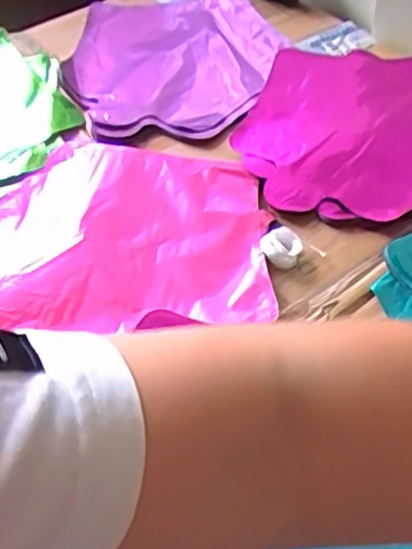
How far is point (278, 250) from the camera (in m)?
0.45
